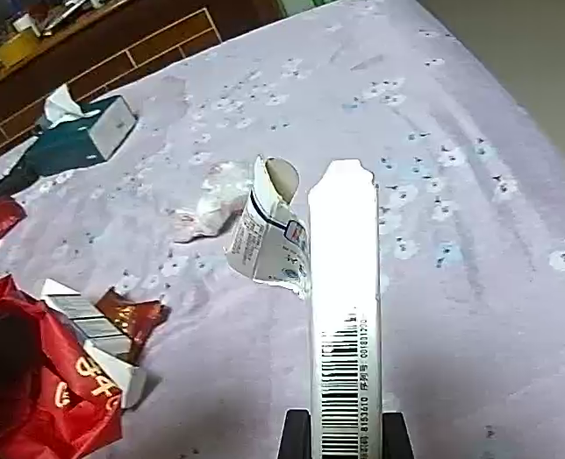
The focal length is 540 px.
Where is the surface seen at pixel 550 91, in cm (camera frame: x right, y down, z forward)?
(93.0, -51.3, 169.5)

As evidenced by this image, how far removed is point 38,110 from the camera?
1.24 m

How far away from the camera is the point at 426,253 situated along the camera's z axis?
34.8 centimetres

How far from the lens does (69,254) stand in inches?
21.42

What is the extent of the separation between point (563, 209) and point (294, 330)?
7.75 inches

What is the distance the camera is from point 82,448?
14.5 cm

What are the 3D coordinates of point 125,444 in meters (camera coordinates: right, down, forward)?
(-0.109, 0.142, 0.332)

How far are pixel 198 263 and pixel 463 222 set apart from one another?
0.21 m

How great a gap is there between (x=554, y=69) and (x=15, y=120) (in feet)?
5.93

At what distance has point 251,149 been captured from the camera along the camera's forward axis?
543 mm

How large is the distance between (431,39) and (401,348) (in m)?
0.41

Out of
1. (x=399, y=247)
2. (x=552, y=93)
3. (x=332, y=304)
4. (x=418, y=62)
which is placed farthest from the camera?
(x=552, y=93)

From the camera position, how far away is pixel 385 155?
448 millimetres

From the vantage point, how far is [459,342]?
28.9 centimetres

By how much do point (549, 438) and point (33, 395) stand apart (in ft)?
0.74

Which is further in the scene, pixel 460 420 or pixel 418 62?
pixel 418 62

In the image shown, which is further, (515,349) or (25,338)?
(515,349)

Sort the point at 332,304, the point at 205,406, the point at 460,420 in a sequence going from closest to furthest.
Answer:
the point at 332,304 → the point at 460,420 → the point at 205,406

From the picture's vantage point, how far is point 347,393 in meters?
0.10

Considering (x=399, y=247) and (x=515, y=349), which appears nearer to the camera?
(x=515, y=349)

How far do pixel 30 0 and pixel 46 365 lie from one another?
1.37 m

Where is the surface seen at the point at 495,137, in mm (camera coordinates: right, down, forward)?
(168, -76, 403)

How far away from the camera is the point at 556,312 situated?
0.27m
